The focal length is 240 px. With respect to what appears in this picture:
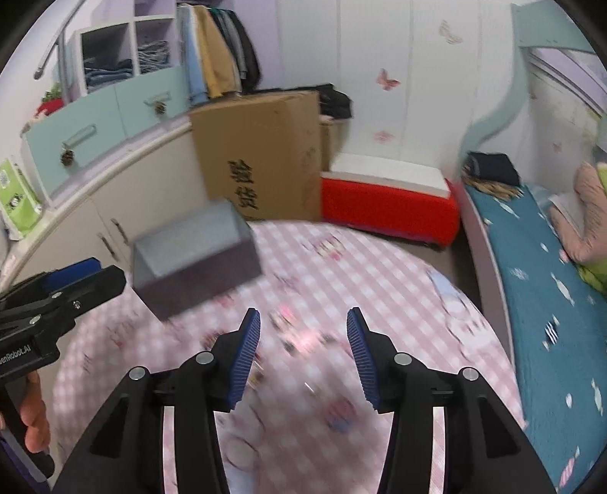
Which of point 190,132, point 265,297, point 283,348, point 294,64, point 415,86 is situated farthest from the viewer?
point 294,64

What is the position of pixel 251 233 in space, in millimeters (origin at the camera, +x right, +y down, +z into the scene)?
(-53, -14, 238)

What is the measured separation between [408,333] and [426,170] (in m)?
1.29

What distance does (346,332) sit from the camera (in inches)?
8.75

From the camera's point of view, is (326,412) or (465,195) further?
(465,195)

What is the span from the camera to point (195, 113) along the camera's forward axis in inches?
29.34

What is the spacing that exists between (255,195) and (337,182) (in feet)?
1.52

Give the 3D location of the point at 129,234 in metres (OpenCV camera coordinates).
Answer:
(-0.608, -0.049, 0.665)

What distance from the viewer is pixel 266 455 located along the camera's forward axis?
5.35 inches

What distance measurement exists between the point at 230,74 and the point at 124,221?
812 mm

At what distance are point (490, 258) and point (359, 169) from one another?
0.80m

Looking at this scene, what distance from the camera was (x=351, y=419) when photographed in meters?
0.16

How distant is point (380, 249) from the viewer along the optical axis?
1.001 feet

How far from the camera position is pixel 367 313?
0.777 ft

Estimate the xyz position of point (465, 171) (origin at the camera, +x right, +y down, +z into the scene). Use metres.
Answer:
(0.904, -0.429, 1.047)

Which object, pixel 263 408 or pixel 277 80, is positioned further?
pixel 277 80

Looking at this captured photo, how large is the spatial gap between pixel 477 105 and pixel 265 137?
3.959ft

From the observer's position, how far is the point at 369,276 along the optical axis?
0.27m

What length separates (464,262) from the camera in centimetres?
115.6

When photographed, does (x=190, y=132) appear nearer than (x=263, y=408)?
No

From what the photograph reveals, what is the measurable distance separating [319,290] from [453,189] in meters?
1.36

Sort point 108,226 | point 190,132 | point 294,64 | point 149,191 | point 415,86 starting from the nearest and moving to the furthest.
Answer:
point 108,226 → point 149,191 → point 190,132 → point 415,86 → point 294,64

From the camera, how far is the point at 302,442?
0.476 feet
